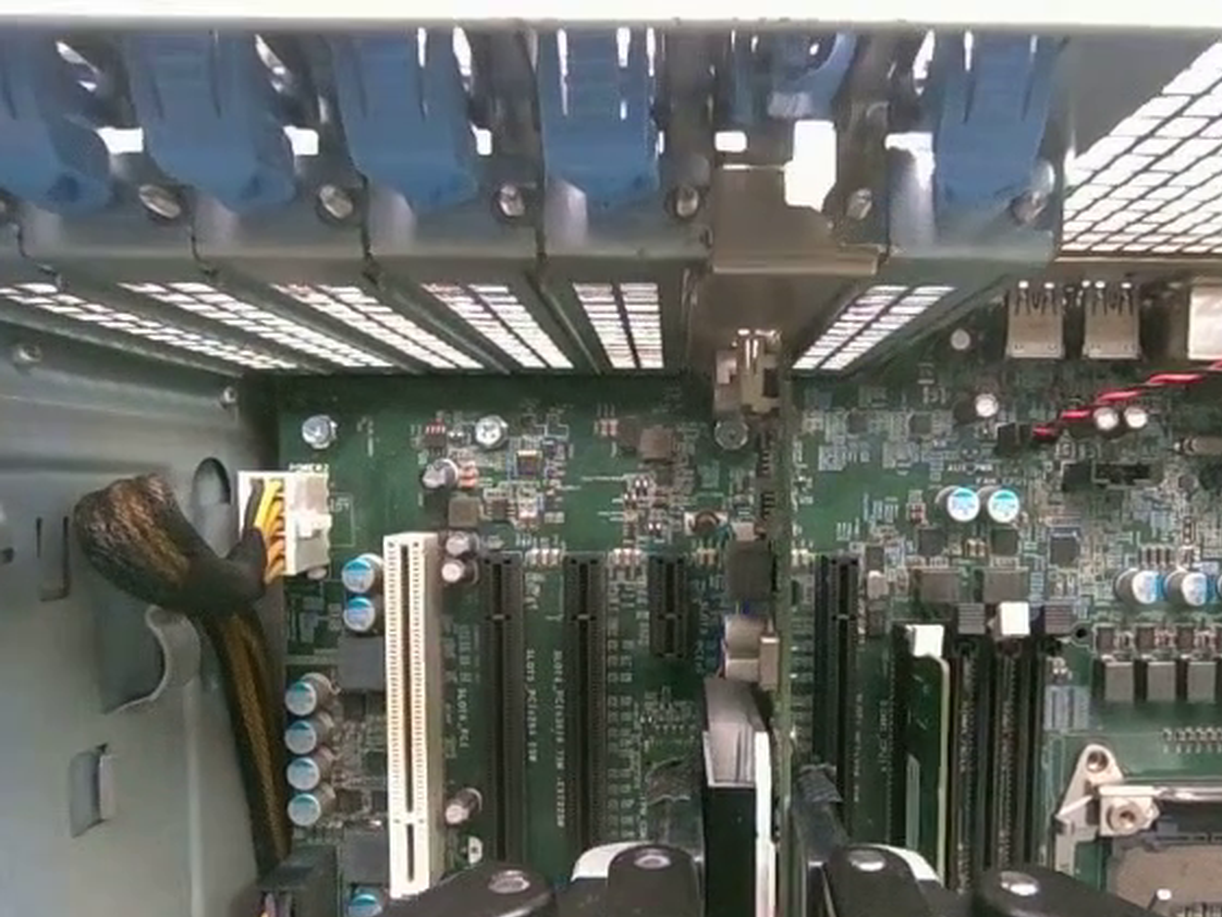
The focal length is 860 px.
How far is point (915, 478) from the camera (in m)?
0.211
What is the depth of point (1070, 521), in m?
0.213
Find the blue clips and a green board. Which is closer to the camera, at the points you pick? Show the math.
Blue clips: at (591, 112), depth ≈ 8.6 cm
Green board: at (608, 480), depth ≈ 21.0 cm
Compare the depths: 8.6 < 21.0
Closer to the camera: blue clips
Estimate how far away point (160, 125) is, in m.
0.086
